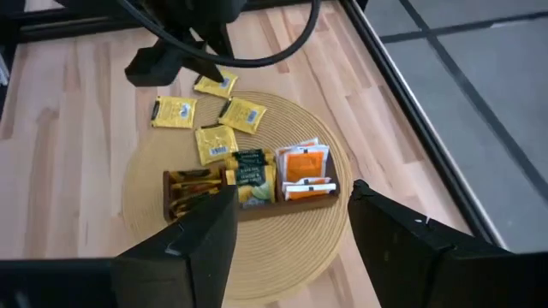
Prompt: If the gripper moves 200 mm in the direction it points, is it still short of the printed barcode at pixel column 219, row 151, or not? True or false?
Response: True.

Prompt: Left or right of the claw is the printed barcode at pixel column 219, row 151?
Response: Left.

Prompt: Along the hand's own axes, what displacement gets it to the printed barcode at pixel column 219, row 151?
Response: Left 100 mm, down 109 mm and forward 349 mm.

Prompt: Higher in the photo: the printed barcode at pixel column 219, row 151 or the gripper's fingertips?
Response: The printed barcode at pixel column 219, row 151.

